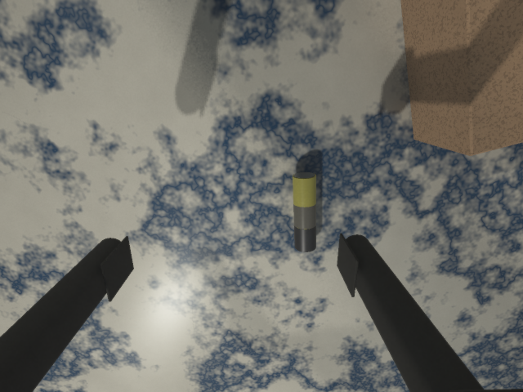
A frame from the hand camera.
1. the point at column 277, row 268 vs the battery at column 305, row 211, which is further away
the point at column 277, row 268
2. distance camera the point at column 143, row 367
That's 235mm.
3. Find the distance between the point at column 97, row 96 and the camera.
That's 163mm.
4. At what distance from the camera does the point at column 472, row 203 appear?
Maybe 190mm.
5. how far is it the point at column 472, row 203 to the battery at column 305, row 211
Roughly 115mm.
